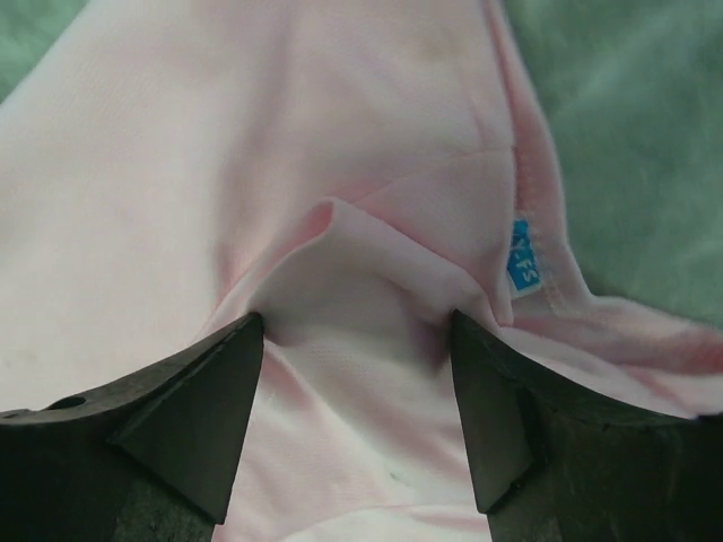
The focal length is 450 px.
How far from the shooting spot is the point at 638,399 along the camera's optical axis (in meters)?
0.154

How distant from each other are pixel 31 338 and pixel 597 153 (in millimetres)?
202

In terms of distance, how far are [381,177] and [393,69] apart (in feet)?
0.097

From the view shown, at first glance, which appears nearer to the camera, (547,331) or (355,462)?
(547,331)

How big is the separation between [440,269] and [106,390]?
0.090 metres

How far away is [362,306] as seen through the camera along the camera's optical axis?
0.449 feet

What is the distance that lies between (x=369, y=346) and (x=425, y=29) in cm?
9.2

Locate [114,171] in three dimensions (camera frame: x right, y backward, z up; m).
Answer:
(-0.077, -0.133, 0.030)

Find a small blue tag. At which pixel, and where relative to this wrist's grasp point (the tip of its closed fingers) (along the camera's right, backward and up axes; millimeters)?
[521,269], offset (52, 10, 18)

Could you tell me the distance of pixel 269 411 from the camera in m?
0.165

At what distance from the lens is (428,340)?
0.143 metres

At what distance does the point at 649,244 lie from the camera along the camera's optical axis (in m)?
0.137

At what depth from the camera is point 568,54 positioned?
0.115 meters

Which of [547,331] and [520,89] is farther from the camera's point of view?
[547,331]

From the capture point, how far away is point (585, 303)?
0.145 metres

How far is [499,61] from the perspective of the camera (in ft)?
0.381

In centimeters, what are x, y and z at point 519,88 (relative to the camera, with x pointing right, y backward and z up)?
(4.0, -11.8, 4.8)

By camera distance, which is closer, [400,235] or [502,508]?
[502,508]
